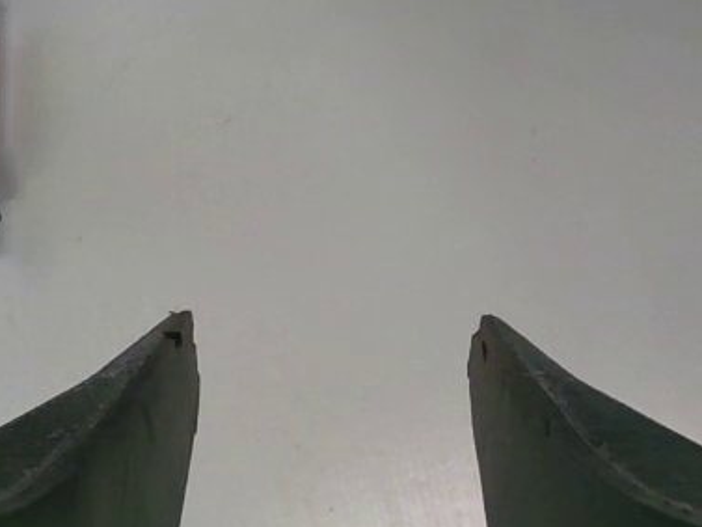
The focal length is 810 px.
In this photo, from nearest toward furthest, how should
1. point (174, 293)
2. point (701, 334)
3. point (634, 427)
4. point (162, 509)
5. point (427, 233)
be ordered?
1. point (634, 427)
2. point (162, 509)
3. point (701, 334)
4. point (427, 233)
5. point (174, 293)

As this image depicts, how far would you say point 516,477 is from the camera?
0.373 feet

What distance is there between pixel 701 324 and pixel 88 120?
0.225 m

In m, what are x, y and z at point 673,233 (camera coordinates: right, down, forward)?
(0.089, -0.008, 0.222)

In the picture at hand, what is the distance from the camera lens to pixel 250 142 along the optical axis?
0.275 metres

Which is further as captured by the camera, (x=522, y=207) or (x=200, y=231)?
(x=200, y=231)

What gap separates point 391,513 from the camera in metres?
0.280

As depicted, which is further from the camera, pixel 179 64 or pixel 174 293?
pixel 174 293

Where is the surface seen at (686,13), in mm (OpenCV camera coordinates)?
(88, -66, 210)

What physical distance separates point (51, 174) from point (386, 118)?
0.482 feet

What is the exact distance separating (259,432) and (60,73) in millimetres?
157

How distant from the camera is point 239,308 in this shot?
29.1 cm

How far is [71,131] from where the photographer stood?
1.015 ft

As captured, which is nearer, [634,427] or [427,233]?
[634,427]

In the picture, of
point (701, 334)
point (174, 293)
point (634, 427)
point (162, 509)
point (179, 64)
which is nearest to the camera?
point (634, 427)

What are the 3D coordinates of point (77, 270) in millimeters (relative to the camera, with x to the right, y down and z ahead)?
(-110, 3, 322)

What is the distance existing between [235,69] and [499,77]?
0.092 meters

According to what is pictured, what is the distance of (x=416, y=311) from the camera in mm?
261

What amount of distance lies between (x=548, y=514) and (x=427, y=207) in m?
0.163

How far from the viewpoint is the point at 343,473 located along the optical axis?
0.285 metres

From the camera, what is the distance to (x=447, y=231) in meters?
0.251

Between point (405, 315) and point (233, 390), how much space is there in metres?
0.077

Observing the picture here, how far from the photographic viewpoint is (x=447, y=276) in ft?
0.833
